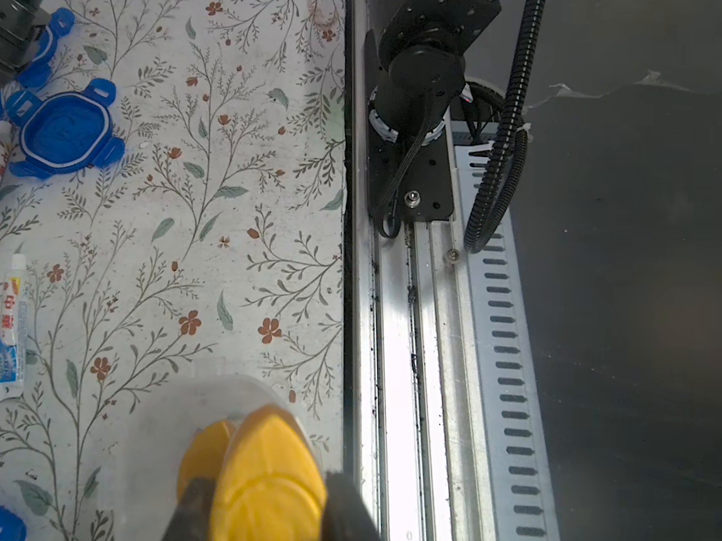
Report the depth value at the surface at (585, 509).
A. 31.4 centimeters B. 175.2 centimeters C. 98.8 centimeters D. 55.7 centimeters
A
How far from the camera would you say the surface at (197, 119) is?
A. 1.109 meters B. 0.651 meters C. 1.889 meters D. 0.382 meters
D
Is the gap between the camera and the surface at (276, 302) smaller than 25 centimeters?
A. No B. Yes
A
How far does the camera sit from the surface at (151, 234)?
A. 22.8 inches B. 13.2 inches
B
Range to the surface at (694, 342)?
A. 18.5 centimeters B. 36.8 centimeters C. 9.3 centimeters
B
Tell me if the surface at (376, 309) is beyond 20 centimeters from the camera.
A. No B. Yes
B
